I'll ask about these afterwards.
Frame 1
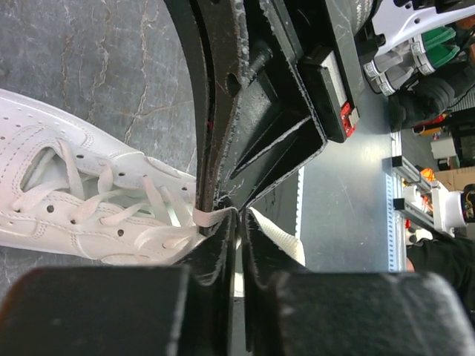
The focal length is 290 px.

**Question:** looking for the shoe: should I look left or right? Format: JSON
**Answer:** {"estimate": "left"}

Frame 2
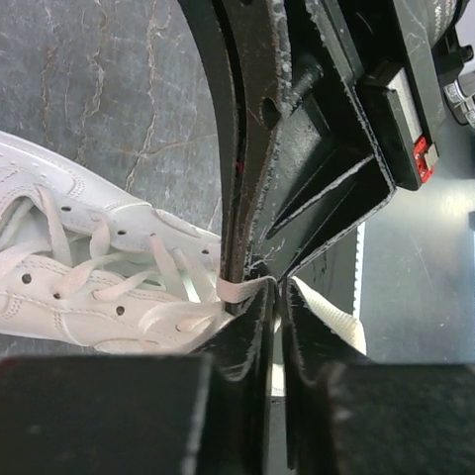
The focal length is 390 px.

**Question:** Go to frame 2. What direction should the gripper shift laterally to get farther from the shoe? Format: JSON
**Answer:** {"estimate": "right"}

